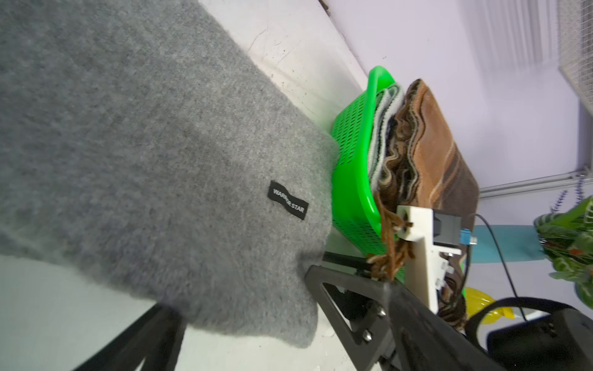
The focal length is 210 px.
<question>Under 90 mm from my fingertips to the black label? Write 1 for yes and 0 for no.</question>
<answer>0</answer>
